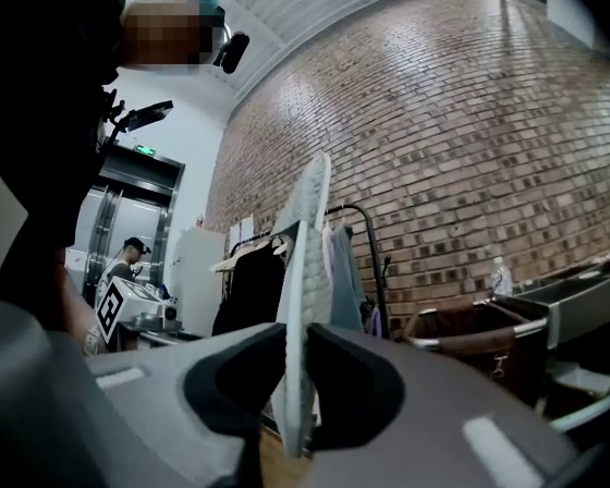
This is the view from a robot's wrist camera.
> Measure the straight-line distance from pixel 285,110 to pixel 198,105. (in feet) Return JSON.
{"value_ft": 9.1}
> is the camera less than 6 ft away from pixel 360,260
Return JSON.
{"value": true}
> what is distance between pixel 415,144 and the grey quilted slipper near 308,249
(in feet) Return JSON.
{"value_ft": 3.3}
